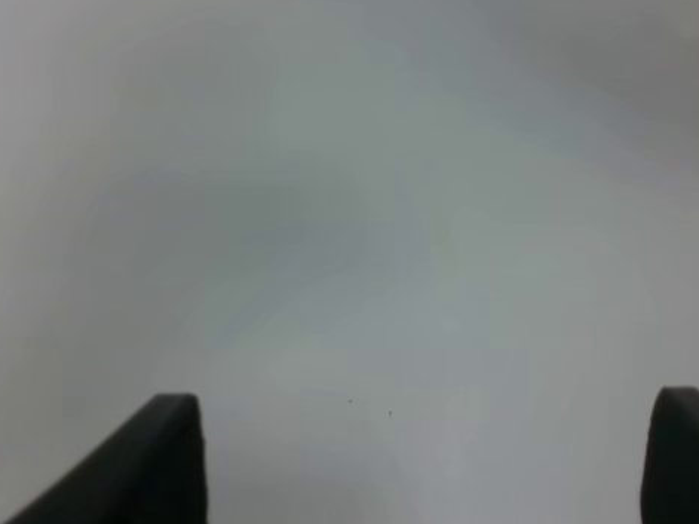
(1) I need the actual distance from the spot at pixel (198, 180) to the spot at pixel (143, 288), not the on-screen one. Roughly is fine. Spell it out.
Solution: fifty millimetres
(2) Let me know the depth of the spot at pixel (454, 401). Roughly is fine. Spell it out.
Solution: three hundred forty-one millimetres
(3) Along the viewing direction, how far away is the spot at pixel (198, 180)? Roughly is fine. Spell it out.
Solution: three hundred seventy-one millimetres
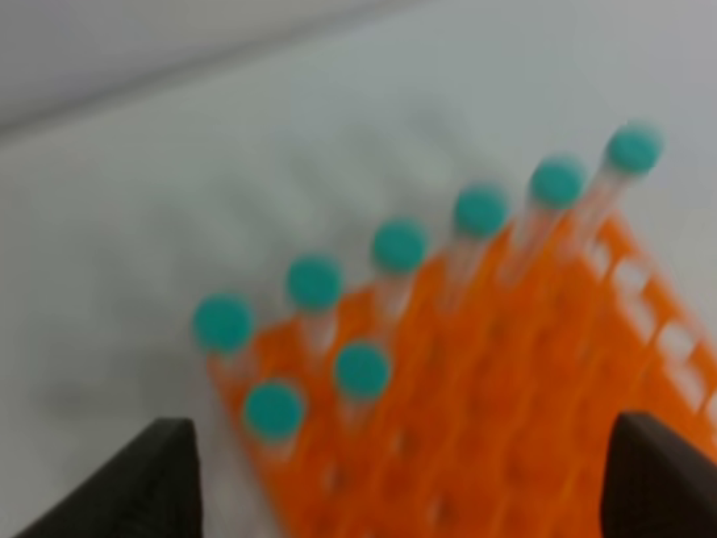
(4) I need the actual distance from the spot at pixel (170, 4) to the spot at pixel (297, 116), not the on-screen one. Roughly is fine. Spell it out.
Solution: ninety-nine millimetres
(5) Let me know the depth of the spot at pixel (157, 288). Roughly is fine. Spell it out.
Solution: four hundred thirty-one millimetres
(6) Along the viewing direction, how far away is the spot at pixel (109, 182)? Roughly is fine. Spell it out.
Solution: four hundred sixty-nine millimetres
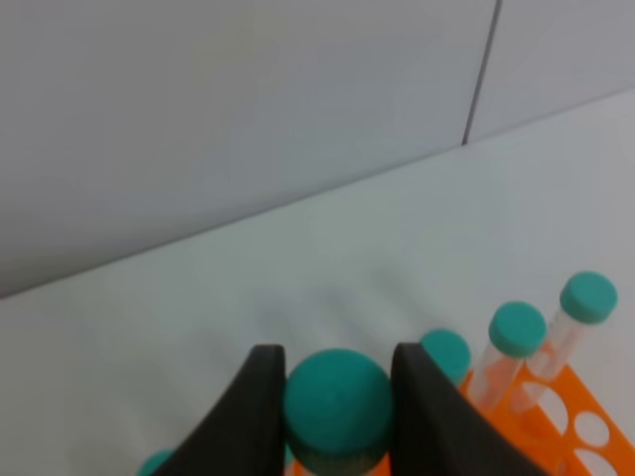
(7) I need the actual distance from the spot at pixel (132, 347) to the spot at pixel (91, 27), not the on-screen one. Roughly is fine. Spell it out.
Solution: one hundred ninety-eight millimetres
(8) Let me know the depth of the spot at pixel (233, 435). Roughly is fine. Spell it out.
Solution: seventy-nine millimetres
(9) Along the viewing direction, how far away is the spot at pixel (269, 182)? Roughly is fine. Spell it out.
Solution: four hundred eighty-one millimetres
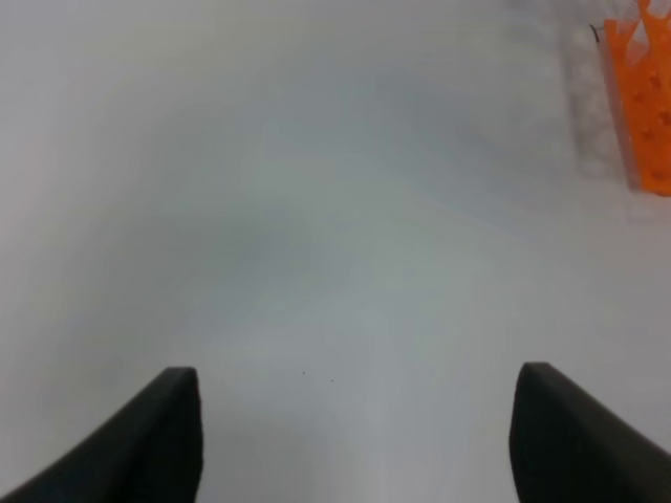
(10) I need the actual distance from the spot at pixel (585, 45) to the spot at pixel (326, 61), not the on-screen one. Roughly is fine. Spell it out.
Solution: one hundred seventy-seven millimetres
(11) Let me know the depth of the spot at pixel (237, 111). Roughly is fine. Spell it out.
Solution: three hundred ninety-seven millimetres
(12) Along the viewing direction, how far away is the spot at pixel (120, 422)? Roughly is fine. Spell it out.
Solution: ninety-six millimetres
